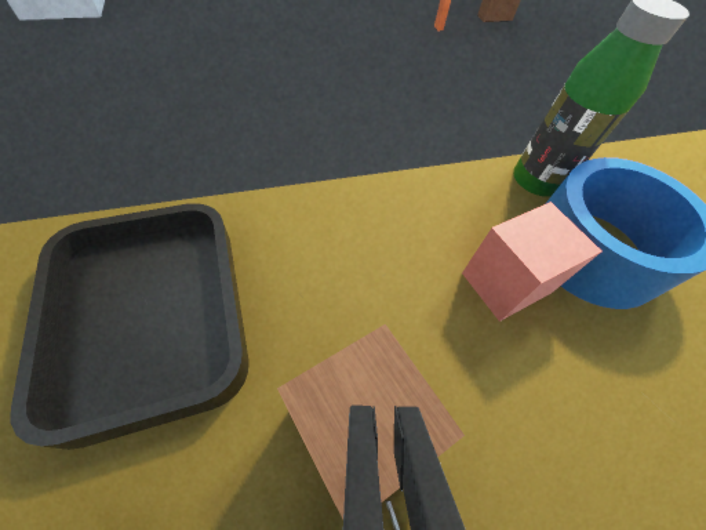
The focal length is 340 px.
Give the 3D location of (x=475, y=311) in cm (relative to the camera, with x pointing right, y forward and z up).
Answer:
(8.1, 22.8, -3.1)

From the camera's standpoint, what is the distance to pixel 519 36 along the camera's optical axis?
6.586ft

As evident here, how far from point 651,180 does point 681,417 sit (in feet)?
0.508

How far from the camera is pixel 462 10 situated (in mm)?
2140

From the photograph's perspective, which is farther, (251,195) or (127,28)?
(127,28)

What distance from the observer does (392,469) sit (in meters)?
0.129

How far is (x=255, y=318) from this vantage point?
0.706 feet

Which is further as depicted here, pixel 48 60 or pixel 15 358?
pixel 48 60

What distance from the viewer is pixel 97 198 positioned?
3.823ft

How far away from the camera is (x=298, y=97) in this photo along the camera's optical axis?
154.5 centimetres

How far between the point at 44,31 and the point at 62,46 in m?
0.185

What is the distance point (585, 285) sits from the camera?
0.752 feet

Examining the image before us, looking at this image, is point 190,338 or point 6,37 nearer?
point 190,338

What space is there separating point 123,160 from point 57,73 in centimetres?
69.0

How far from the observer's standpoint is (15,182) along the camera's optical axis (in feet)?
3.855

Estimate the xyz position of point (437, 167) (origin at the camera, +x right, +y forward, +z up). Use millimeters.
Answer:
(74, 300, 85)

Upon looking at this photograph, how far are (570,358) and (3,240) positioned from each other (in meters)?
0.379
